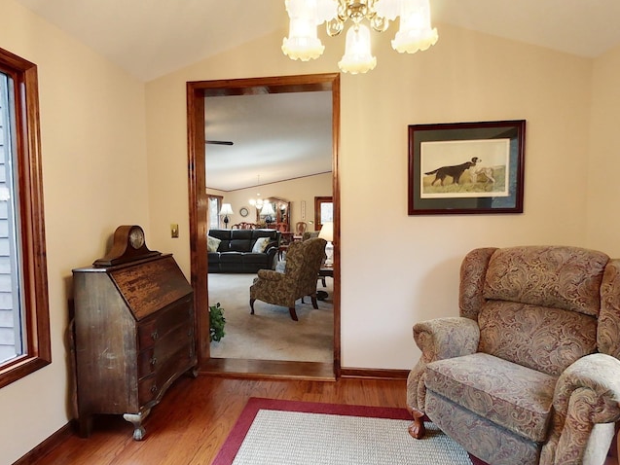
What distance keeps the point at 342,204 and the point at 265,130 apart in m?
2.99

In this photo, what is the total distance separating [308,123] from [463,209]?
298cm

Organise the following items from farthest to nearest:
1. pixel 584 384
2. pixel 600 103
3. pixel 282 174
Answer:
pixel 282 174 → pixel 600 103 → pixel 584 384

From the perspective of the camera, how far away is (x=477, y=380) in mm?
1516

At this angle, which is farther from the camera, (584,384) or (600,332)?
(600,332)

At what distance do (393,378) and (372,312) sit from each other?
0.52 m

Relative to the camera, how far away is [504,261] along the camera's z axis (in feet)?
6.51

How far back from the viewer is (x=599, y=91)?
217cm

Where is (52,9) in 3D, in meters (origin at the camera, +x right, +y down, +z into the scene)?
(-1.30, -1.13, 1.67)

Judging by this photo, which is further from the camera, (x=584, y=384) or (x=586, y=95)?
(x=586, y=95)

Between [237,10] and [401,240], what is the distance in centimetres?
189

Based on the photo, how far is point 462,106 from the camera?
7.69 ft

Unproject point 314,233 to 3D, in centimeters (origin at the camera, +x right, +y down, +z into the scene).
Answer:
(13, 4, 870)

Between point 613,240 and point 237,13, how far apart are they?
109 inches

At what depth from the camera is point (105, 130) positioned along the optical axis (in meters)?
2.17

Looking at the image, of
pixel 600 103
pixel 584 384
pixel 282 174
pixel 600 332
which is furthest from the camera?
pixel 282 174

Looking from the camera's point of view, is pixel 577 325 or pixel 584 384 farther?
pixel 577 325

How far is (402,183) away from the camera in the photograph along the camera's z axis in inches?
95.1

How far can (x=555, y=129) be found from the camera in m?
2.27

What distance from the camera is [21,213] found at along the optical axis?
1.66 meters

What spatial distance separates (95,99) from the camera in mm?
2092

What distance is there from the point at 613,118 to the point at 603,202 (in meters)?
0.53

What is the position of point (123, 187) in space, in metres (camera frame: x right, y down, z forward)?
(-1.32, -0.32, 2.34)
